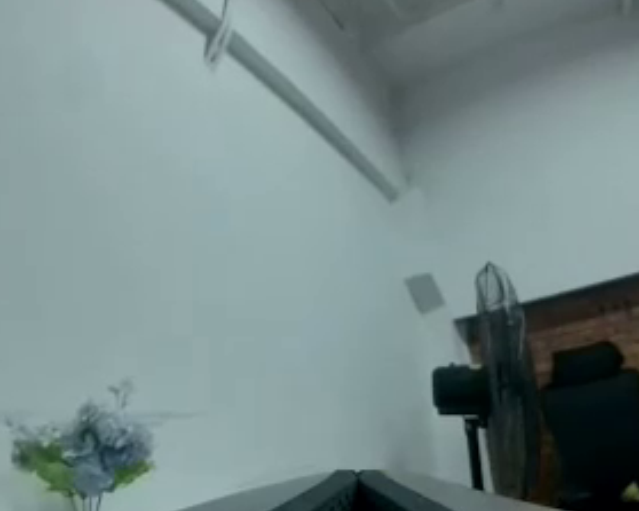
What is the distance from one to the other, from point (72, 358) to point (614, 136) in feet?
7.460

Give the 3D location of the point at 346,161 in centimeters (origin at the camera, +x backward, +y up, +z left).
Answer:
(-158.6, 43.5, -12.3)

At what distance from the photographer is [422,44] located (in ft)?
6.753

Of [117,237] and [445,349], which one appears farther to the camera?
[445,349]

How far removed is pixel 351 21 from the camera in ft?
6.490

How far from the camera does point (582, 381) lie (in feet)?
4.023

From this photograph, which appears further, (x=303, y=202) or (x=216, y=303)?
(x=303, y=202)

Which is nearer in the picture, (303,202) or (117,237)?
(117,237)

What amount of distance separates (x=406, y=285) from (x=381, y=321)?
42.8 centimetres

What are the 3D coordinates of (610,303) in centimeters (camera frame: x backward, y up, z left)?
(-135.8, -19.8, -141.7)

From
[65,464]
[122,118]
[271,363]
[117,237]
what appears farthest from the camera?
[271,363]

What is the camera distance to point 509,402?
85.7 cm

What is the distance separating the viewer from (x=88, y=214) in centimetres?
56.5

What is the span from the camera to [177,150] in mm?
784

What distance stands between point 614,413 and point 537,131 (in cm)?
148.9

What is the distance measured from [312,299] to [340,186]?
0.591 metres

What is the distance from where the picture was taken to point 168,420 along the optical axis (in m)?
0.555

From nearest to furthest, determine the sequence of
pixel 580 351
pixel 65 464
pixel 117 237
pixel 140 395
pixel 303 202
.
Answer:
pixel 65 464
pixel 140 395
pixel 117 237
pixel 303 202
pixel 580 351

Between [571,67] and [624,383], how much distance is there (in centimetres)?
177.5

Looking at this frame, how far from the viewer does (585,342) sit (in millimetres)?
1374

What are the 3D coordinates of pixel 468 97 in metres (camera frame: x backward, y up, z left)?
(-2.017, 1.022, -0.918)

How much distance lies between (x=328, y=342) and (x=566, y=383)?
3.742ft

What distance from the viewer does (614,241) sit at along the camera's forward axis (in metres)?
1.316
